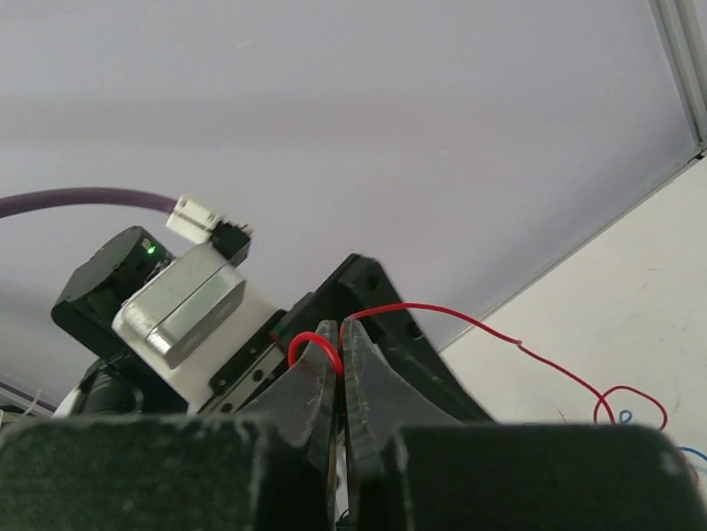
Let me know the depth of point <412, 298>.
[A] 30.1 inches
[B] 15.2 inches
[C] 59.6 inches
[D] 7.7 inches
-> [A]
Please identify which of point <344, 24> and point <144, 382> is nearest the camera.
[A] point <344, 24>
[B] point <144, 382>
-> [B]
What depth does the camera see point <541, 42> at?
[A] 16.2 inches
[B] 23.8 inches
-> [B]
Please tell me whether point <328, 392> or point <613, 349> is farther from the camera.
[A] point <328, 392>
[B] point <613, 349>
-> [B]
Tell me the distance from the camera to point <240, 195>.
[A] 24.2 inches
[B] 41.9 inches
-> [A]
Distance between point <240, 195> and point <412, 298> please
[A] 8.1 inches
[B] 19.2 inches
[C] 29.4 inches
[D] 12.5 inches
-> [D]
